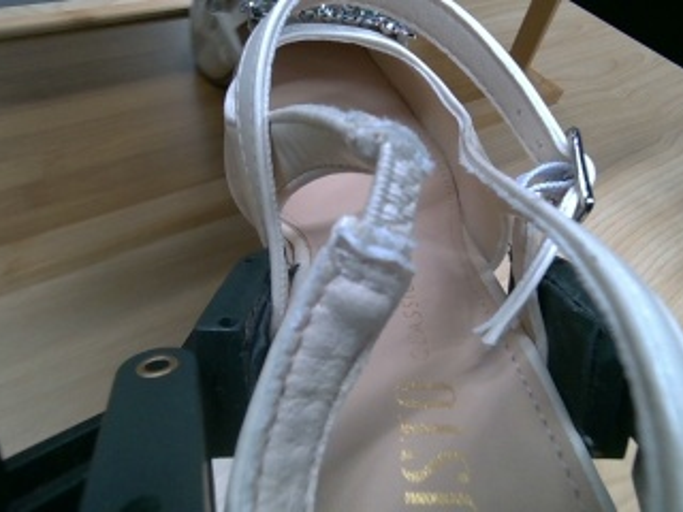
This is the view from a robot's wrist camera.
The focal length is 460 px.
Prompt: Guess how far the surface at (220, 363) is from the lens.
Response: Close to 0.075 meters.

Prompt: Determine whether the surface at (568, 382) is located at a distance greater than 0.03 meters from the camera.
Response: yes

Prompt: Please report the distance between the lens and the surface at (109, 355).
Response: Estimated at 0.202 meters.

